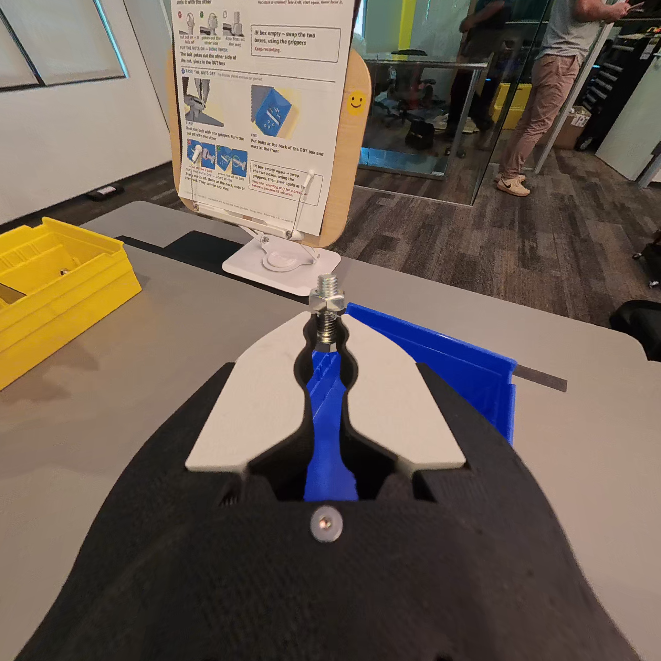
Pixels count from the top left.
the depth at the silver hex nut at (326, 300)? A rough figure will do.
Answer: It's 13 centimeters away.
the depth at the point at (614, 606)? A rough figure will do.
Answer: It's 26 centimeters away.
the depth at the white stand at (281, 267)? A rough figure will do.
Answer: It's 59 centimeters away.
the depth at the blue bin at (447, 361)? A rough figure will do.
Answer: It's 36 centimeters away.
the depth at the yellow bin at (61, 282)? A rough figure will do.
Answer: It's 41 centimeters away.
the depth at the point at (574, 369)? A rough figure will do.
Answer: It's 43 centimeters away.
